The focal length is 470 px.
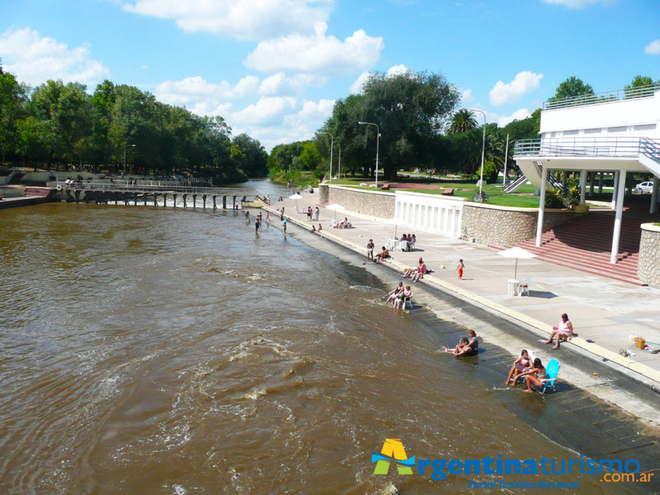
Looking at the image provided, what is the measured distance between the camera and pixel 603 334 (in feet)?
48.9

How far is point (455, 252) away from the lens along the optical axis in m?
30.6

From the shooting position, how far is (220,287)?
75.8ft

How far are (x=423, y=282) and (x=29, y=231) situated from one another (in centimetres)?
3621

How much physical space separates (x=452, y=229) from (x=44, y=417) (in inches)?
1240

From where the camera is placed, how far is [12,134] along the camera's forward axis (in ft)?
226

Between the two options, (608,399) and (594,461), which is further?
(608,399)

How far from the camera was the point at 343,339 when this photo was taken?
16.3 meters

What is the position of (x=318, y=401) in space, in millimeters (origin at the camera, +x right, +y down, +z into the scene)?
(-289, 3896, 11906)

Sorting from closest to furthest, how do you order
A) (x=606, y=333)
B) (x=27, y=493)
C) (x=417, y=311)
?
(x=27, y=493)
(x=606, y=333)
(x=417, y=311)

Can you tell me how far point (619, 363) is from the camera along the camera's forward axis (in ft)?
42.3

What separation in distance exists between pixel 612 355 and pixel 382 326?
7.47 m

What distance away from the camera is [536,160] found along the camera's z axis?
2790cm

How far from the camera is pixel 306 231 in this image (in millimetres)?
45436

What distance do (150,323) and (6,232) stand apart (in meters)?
31.3

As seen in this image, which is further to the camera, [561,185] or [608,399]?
[561,185]

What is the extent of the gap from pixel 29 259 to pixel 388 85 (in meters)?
57.3

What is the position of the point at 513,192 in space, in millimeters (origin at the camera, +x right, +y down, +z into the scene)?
(16564, -4983, 42573)

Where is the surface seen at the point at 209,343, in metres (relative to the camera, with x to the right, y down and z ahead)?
(-4.02, 3.18, 15.69)

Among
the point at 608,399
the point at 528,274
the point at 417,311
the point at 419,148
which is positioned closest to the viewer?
the point at 608,399

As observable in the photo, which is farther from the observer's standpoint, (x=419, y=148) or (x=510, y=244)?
(x=419, y=148)

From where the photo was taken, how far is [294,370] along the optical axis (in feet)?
44.6

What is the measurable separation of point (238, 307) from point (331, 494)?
1206cm
